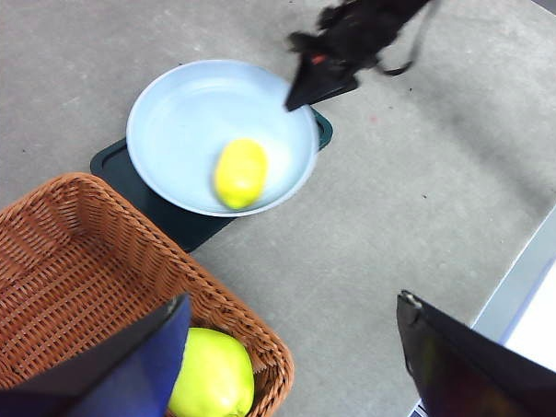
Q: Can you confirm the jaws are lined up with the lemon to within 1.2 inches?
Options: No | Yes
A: No
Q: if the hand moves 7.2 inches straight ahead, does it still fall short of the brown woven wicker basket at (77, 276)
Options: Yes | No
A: Yes
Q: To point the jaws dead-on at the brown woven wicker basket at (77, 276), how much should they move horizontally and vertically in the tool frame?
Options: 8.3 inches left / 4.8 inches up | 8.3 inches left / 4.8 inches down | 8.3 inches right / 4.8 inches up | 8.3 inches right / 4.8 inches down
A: 8.3 inches left / 4.8 inches down
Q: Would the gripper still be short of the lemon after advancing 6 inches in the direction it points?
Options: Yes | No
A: Yes
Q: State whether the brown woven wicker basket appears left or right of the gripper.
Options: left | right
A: left
